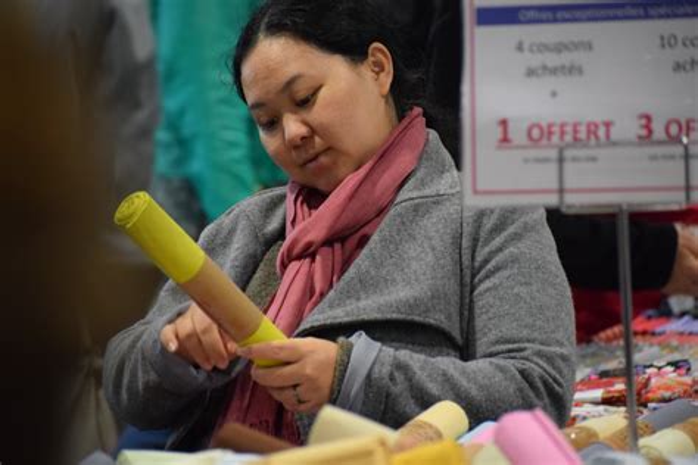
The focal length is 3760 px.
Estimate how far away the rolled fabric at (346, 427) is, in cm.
342.3
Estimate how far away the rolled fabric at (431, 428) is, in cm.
369.2
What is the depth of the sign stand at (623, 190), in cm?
367.6
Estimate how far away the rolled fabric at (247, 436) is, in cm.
346.1
